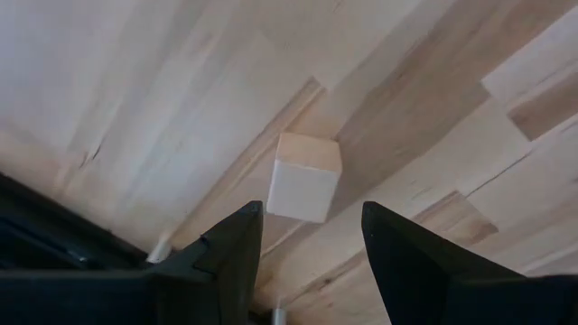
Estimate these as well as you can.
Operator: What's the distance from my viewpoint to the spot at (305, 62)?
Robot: 12.8 cm
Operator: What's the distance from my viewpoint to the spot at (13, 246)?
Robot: 19.0 cm
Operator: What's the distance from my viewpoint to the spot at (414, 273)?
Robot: 7.3 cm
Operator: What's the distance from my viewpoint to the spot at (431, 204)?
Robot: 16.3 cm
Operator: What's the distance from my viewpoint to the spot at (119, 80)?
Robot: 14.0 cm
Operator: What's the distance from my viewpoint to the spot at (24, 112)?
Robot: 15.5 cm
